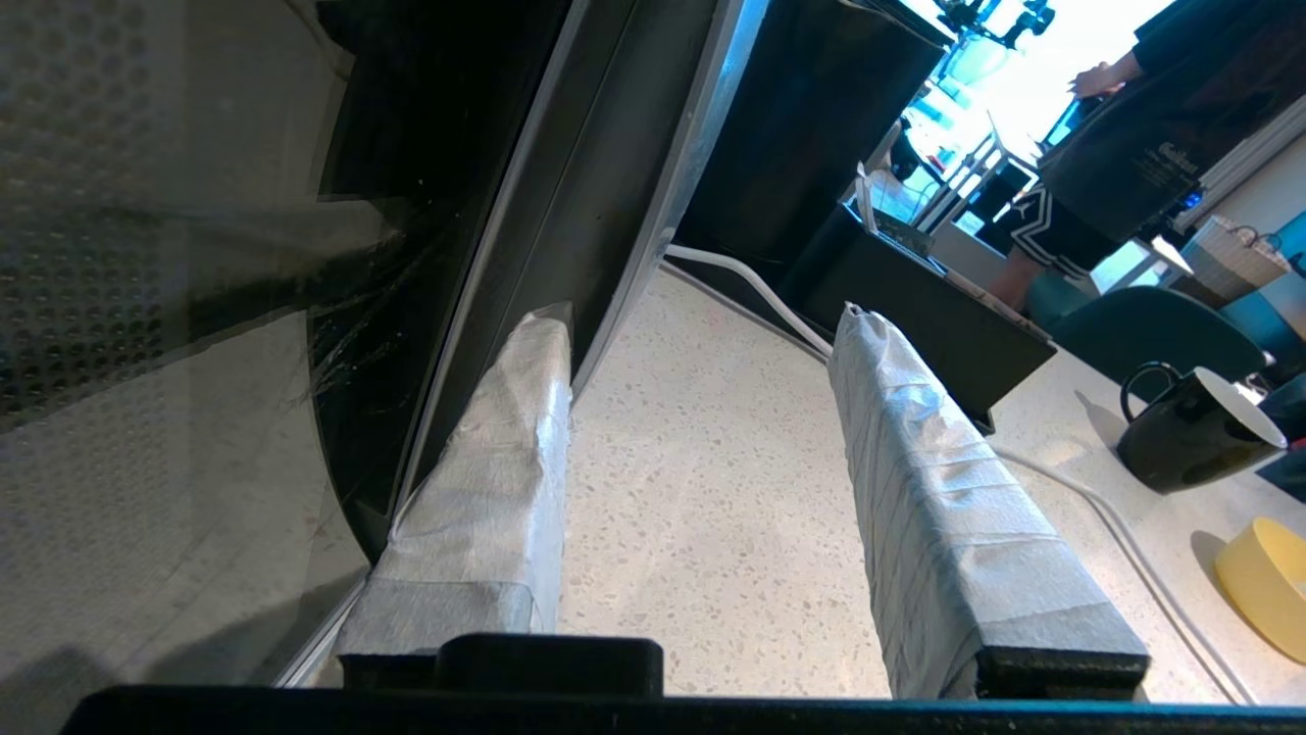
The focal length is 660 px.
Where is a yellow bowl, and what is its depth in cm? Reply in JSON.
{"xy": [1266, 581], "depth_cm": 50.0}
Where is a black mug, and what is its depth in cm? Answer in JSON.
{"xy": [1193, 429], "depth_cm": 56.1}
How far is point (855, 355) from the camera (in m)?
0.126
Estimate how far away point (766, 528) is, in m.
0.350
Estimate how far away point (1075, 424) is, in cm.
61.2
